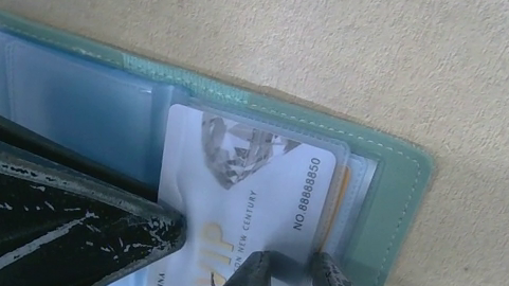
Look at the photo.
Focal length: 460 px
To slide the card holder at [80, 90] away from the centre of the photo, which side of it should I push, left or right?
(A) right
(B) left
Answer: (A)
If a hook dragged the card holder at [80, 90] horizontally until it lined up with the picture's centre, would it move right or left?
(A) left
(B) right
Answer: (B)
